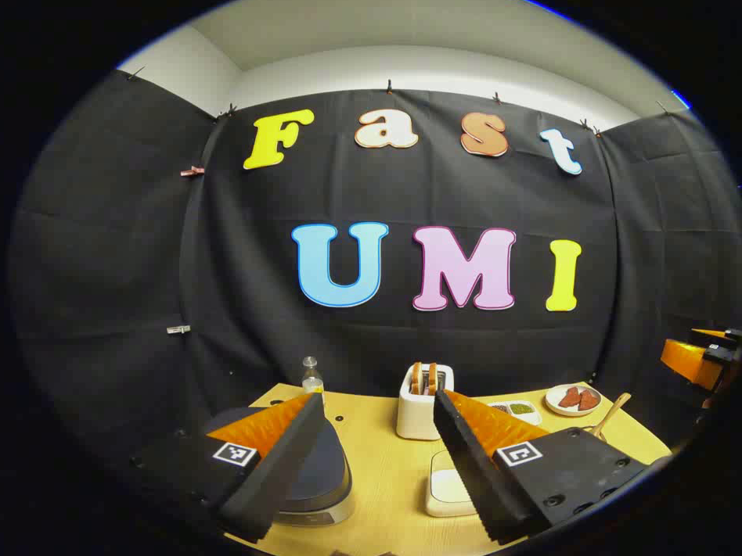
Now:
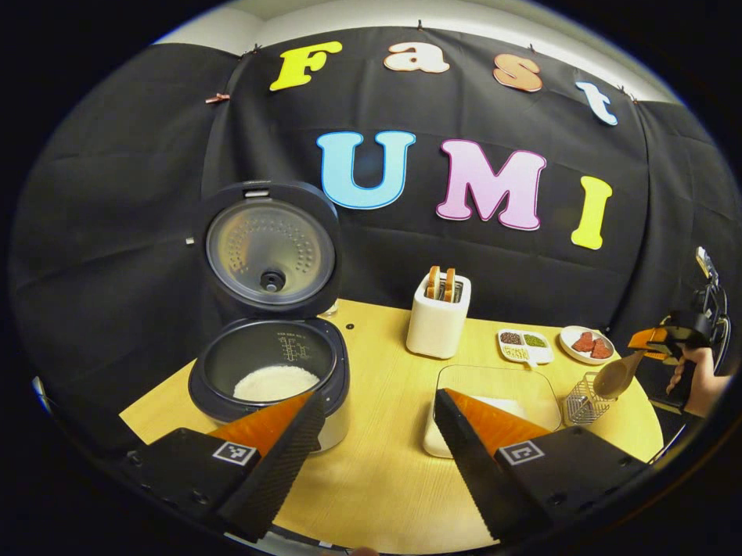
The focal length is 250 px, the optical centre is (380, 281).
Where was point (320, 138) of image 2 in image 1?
[295, 231]
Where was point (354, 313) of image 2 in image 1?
[342, 404]
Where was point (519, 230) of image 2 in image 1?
[494, 310]
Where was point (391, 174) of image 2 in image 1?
[367, 270]
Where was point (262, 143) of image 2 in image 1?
[239, 231]
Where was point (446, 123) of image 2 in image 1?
[417, 207]
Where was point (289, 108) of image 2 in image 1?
[264, 191]
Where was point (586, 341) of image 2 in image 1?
[572, 396]
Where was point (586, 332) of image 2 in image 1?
[571, 388]
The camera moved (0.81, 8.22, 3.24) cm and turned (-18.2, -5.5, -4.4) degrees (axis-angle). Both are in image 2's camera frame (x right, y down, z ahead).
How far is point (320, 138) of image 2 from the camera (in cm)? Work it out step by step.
Same point in image 1: (295, 231)
Lens distortion: too large to triangulate
Depth by eye ≈ 71.5 cm
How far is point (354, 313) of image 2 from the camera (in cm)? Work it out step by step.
Same point in image 1: (342, 404)
Lens distortion: too large to triangulate
Depth by eye ≈ 78.6 cm
